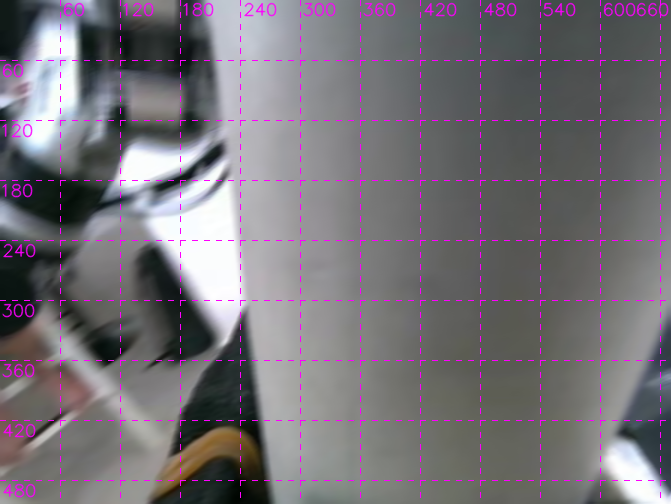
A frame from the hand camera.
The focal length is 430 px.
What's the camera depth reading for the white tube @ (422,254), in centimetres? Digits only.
5.1
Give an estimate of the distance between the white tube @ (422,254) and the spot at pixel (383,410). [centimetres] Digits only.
2.3
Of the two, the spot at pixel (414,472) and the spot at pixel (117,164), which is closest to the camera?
spot at pixel (414,472)
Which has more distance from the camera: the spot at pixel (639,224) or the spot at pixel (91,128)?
spot at pixel (91,128)
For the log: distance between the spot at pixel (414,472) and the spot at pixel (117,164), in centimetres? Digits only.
23.0
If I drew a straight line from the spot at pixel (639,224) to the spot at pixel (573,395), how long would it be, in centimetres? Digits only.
2.5
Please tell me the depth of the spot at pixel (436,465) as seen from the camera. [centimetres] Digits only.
6.0
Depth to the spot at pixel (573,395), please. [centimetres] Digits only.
5.8
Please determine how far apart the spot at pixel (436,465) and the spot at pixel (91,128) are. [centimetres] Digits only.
21.1
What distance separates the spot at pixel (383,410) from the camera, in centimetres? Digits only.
5.9
